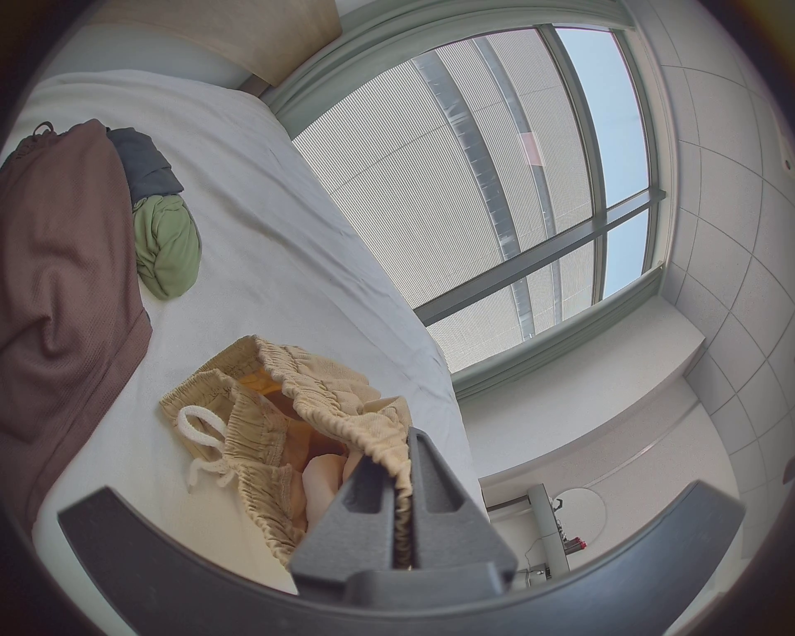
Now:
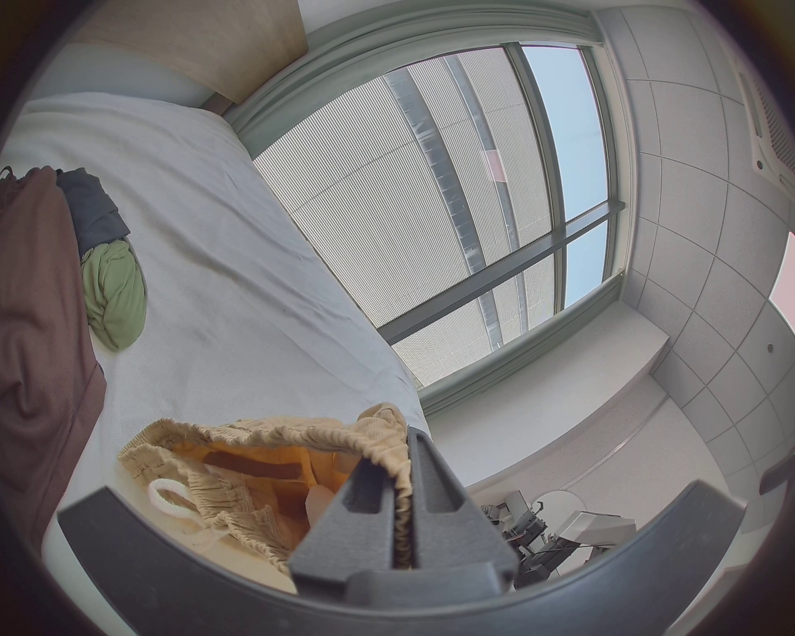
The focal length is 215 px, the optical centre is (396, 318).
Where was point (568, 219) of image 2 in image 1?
[609, 205]
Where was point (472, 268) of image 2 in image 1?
[506, 255]
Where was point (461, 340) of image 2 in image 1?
[495, 326]
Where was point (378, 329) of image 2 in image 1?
[413, 310]
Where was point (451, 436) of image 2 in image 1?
[482, 422]
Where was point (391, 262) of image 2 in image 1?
[427, 244]
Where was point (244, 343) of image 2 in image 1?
[294, 305]
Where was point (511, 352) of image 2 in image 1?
[546, 341]
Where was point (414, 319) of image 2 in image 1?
[448, 302]
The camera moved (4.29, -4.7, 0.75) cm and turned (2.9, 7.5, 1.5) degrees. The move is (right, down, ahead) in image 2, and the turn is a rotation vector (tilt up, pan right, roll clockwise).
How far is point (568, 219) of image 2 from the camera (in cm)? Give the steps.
Same point in image 1: (609, 205)
Lens distortion: too large to triangulate
Depth ~ 142.5 cm
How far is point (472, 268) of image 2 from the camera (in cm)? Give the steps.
Same point in image 1: (506, 255)
Lens distortion: too large to triangulate
Depth ~ 150.1 cm
